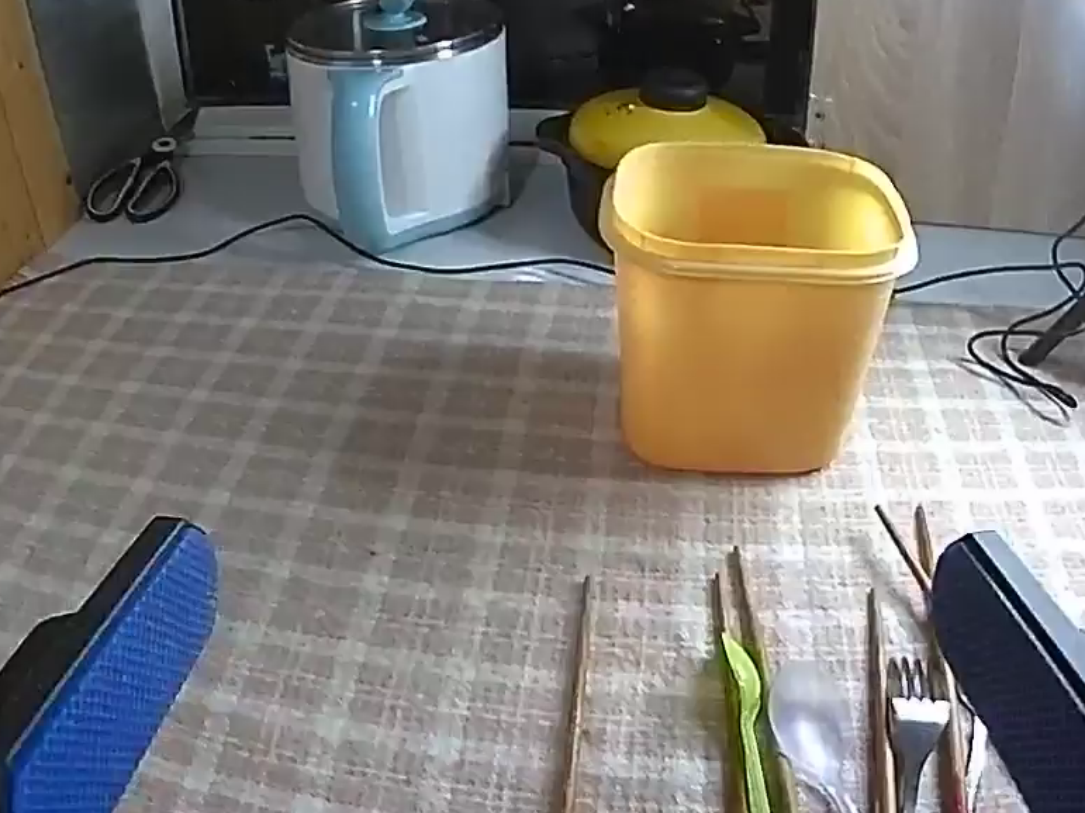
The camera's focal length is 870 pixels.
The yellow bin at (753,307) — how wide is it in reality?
approximately 0.124 metres
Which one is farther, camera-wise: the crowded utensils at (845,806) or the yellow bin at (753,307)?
the yellow bin
